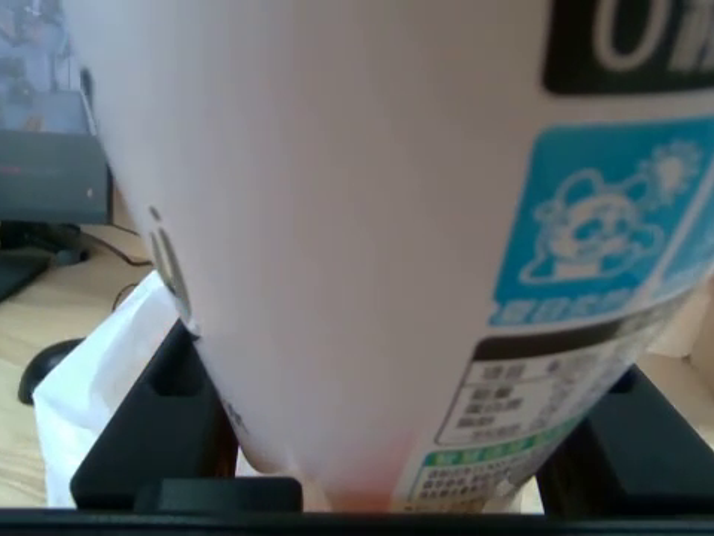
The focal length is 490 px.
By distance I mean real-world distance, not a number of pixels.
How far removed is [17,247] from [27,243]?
1.6cm

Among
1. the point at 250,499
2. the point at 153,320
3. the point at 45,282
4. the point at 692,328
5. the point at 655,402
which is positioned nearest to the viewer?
the point at 250,499

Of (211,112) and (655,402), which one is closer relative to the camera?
(211,112)

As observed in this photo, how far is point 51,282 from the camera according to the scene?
25.23 inches

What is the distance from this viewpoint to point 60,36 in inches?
20.61

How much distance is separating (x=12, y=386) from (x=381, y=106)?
52.1cm

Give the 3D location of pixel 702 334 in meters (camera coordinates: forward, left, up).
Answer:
(0.523, -0.364, -0.070)

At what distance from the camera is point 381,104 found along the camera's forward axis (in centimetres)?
3.8

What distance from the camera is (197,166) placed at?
0.044 m

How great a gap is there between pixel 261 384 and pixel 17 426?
43.5cm

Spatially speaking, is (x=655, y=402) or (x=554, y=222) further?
(x=655, y=402)

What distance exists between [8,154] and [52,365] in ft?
0.902

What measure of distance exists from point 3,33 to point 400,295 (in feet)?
2.189

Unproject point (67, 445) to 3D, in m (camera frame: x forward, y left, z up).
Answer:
(0.261, 0.159, -0.098)

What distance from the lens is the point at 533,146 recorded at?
4.0cm

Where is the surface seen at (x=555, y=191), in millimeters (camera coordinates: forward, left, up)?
(42, -17, 7)

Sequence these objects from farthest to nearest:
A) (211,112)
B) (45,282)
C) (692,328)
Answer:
(45,282) > (692,328) > (211,112)

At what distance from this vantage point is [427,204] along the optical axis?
0.137 ft

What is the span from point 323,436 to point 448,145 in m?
0.044

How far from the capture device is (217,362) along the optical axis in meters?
0.066

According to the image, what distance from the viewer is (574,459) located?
8.0 centimetres

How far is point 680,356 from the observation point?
562mm

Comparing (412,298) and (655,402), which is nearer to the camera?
(412,298)
